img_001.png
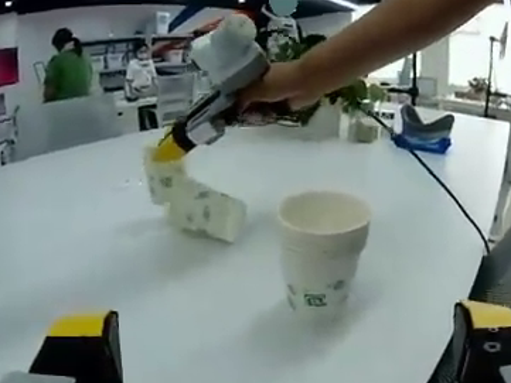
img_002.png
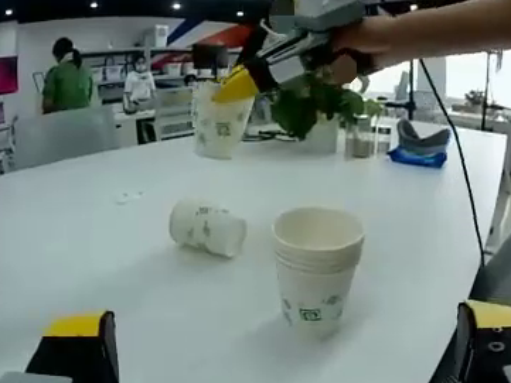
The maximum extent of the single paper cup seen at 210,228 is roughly 0.103 metres.
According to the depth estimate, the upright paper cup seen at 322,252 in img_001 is 0.199 metres from the camera.
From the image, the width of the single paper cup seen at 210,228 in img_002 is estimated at 0.060 metres.
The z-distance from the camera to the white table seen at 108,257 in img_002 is 0.347 metres.
